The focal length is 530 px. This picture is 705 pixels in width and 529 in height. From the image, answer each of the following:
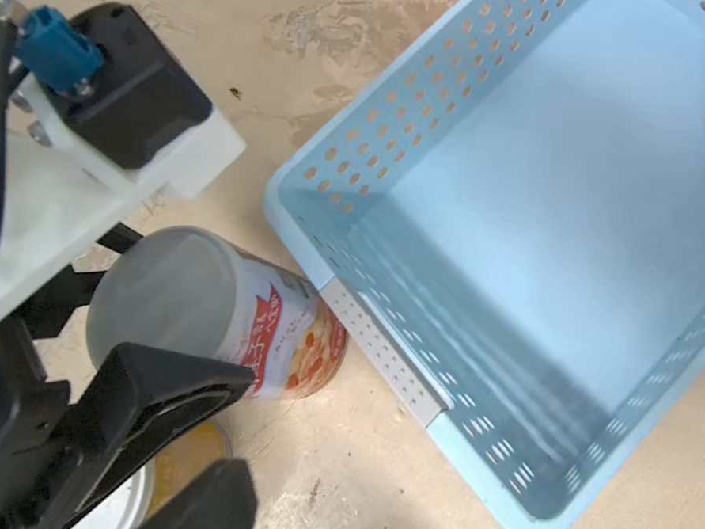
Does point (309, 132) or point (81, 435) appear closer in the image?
point (81, 435)

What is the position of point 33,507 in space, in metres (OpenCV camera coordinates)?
(-0.095, 0.070, 0.215)

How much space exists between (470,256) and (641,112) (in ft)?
0.48

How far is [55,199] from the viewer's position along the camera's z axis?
0.20 meters

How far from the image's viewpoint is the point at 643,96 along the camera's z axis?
0.31 metres

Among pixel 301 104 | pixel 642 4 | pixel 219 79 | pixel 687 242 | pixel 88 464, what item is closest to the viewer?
pixel 88 464

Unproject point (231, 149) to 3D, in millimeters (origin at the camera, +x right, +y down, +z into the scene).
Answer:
(-40, -39, 206)

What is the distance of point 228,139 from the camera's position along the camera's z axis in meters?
0.20

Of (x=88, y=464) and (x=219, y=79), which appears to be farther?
(x=219, y=79)

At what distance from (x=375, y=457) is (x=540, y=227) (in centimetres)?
16.1

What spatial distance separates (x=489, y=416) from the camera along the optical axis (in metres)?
0.30

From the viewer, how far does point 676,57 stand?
1.020ft

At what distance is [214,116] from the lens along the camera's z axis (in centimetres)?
19.4

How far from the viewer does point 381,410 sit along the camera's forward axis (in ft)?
1.11

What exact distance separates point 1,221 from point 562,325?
256 mm

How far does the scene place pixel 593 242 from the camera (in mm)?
308

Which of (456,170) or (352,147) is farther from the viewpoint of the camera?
(456,170)

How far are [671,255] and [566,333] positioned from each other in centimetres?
7.8

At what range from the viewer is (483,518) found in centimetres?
30.2

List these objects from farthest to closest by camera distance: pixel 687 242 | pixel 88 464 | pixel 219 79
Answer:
1. pixel 219 79
2. pixel 687 242
3. pixel 88 464

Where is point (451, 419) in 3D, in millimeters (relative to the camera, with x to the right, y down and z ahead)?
(45, 62, 239)

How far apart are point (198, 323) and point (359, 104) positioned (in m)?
0.13
